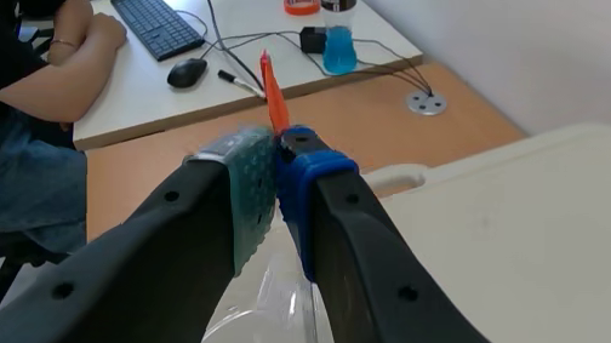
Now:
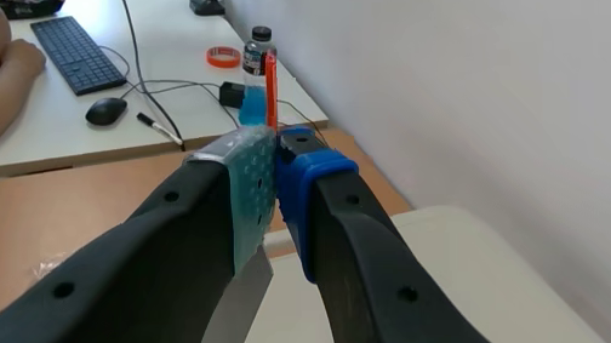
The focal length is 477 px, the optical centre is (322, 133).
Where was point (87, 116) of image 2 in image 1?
[169, 80]
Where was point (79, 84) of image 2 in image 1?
[159, 49]
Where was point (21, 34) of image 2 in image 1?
[101, 9]
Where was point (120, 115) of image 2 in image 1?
[201, 75]
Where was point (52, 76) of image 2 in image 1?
[134, 46]
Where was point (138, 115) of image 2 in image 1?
[219, 73]
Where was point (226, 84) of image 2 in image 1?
[306, 29]
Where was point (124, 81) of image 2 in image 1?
[202, 41]
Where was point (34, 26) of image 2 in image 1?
[114, 1]
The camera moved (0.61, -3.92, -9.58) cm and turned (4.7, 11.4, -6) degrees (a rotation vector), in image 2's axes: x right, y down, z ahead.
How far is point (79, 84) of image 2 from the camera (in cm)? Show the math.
Match in image 1: (159, 49)
Lens distortion: small
Without the rotation = (159, 49) rotated by (-4.7, -11.4, 6) degrees = (56, 60)
Parallax in y = 60 - 84 = -24 px
Pixels from centre = 60 - 133 = -73 px
Depth = (focal length × move down - pixels from centre × move ahead) / parallax = (477 × (-3.92) - (-73) × (-9.58)) / (-24) = (-1869.84 - 699.34) / (-24) = -2569.18 / (-24) = 107.0 cm
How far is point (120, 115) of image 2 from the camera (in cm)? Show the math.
Match in image 1: (201, 75)
Lens distortion: small
Without the rotation = (201, 75) rotated by (-4.7, -11.4, 6) degrees = (100, 93)
Parallax in y = 93 - 115 = -22 px
Pixels from centre = 93 - 133 = -40 px
Depth = (focal length × move down - pixels from centre × move ahead) / parallax = (477 × (-3.92) - (-40) × (-9.58)) / (-22) = (-1869.84 - 383.2) / (-22) = -2253.04 / (-22) = 102.4 cm
